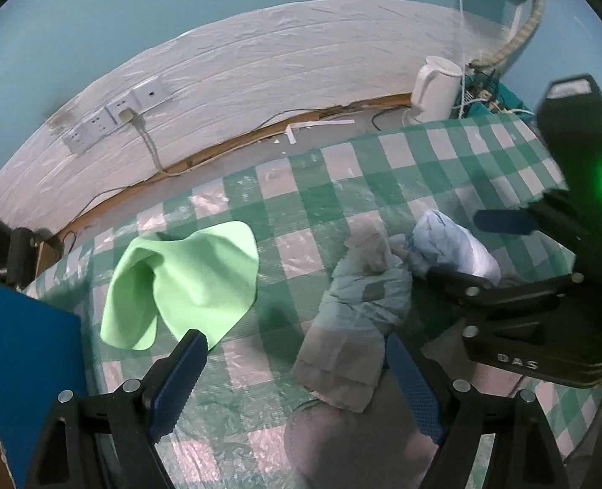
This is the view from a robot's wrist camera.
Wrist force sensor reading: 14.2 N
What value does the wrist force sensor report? 14.2 N
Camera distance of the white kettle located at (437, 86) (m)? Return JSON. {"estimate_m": 0.575}
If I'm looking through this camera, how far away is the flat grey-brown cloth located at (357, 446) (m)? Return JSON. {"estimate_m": 0.118}
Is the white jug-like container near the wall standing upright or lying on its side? The white jug-like container is standing upright.
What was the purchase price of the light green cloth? The price of the light green cloth cannot be determined from the photograph.
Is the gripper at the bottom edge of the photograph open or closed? The gripper is open.
